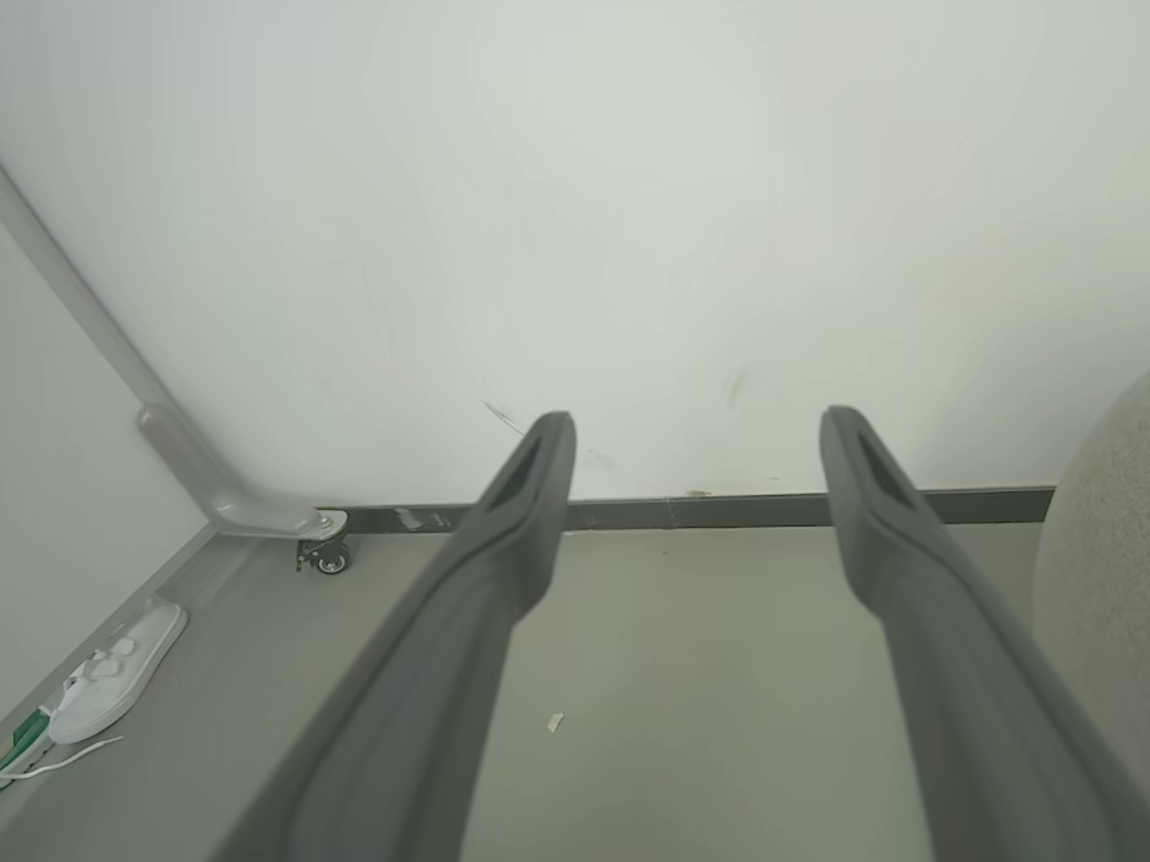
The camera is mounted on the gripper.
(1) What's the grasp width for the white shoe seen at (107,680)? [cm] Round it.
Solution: 7 cm.
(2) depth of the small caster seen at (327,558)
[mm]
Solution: 782 mm.
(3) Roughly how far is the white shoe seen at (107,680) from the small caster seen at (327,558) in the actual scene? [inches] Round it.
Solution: 10 in.
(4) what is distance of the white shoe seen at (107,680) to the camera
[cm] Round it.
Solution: 68 cm.
